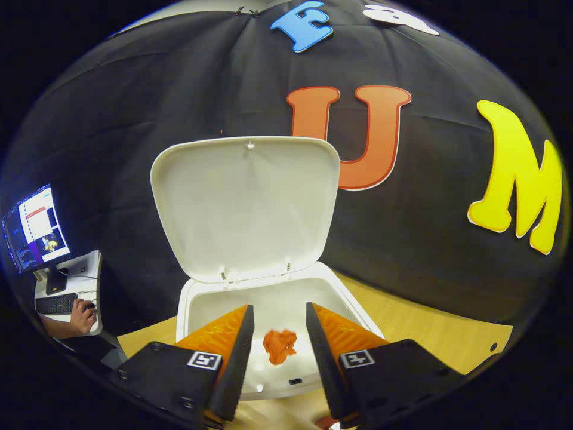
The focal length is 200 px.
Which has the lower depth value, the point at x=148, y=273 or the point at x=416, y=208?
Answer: The point at x=416, y=208.
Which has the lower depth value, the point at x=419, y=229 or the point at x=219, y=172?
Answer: The point at x=219, y=172.
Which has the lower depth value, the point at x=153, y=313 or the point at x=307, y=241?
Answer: The point at x=307, y=241.
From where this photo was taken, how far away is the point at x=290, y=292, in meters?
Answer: Approximately 0.288 metres.
